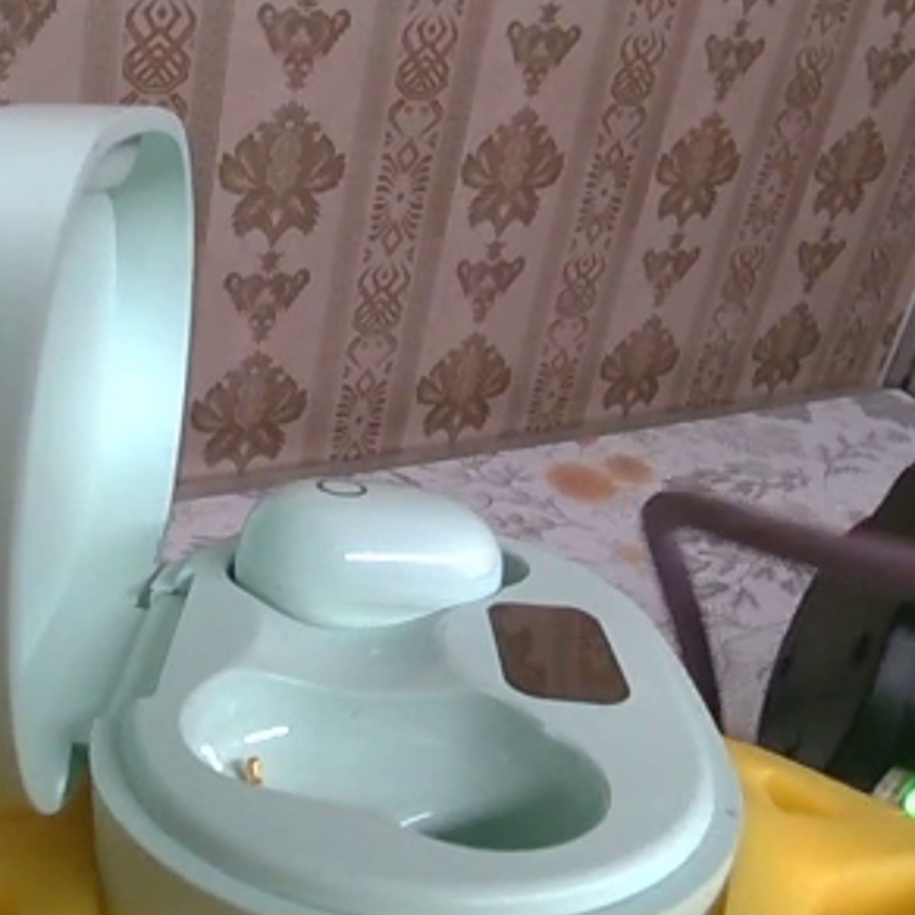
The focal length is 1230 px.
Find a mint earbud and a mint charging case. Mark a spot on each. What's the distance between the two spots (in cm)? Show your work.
Mint earbud: pixel (365, 549), depth ≈ 8.9 cm
Mint charging case: pixel (421, 866), depth ≈ 5.9 cm
Gap across the image ≈ 1.1 cm
Depth gap = 8.9 - 5.9 = 3.0 cm
Total distance = sqrt(gap across the image^2 + depth gap^2) = sqrt(1.1^2 + 3.0^2) = 3.2 cm
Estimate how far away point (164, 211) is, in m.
0.091
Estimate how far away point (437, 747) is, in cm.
7.6
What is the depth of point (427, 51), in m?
0.615
